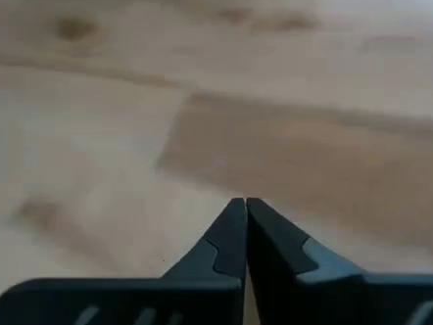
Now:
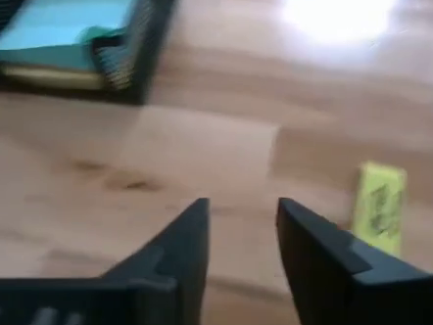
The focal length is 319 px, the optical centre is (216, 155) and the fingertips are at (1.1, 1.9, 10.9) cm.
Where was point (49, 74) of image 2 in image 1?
out of view
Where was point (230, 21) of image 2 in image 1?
out of view
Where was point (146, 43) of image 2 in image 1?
out of view
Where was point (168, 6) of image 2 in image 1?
out of view
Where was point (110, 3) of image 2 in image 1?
out of view
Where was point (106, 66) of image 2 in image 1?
out of view
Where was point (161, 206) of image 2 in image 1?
[315, 46]
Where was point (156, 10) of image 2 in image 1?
out of view
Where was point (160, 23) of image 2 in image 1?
out of view
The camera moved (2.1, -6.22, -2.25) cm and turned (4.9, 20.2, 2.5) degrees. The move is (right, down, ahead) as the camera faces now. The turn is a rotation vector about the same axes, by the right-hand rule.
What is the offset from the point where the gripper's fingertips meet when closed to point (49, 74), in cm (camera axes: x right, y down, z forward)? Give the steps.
Same point in image 1: out of view, so can't triangulate
Depth ≈ 18.8 cm
Right of the camera ≈ -10.0 cm
Down from the camera ≈ -4.8 cm
Offset = (right, down, depth) - fingertips = (-10.0, -4.8, 18.8) - (1.1, 1.9, 10.9) = (-11.1, -6.7, 7.9) cm
Would the fingertips close on that exact spot? no
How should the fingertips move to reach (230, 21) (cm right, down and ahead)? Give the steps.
Same point in image 1: out of view, so can't triangulate
Depth ≈ 22.7 cm
Right of the camera ≈ 1.0 cm
Down from the camera ≈ -9.7 cm
Offset = (right, down, depth) - fingertips = (1.0, -9.7, 22.7) - (1.1, 1.9, 10.9) = (-0.1, -11.6, 11.8) cm
Would the fingertips close on that exact spot? no
